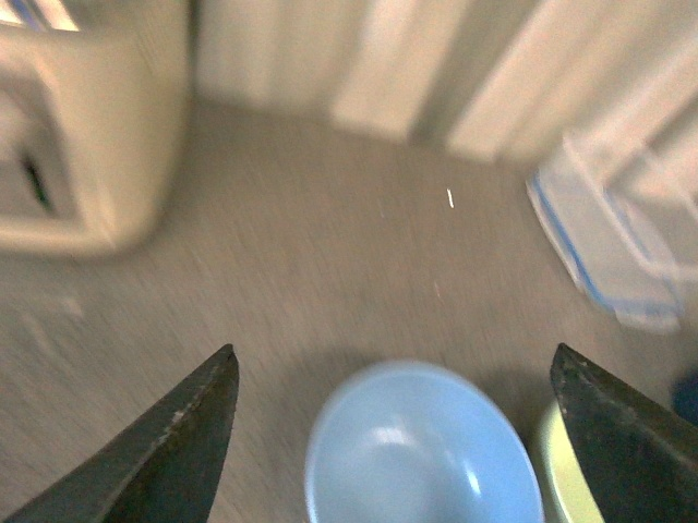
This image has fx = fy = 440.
Query: how much sideways and how much vertical for the gripper to target the blue bowl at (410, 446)
Result: Right: 1.4 inches / down: 7.6 inches.
Query: How far is the blue bowl in front of your fingers, counting only the direction they point?
Result: 4.9 inches.
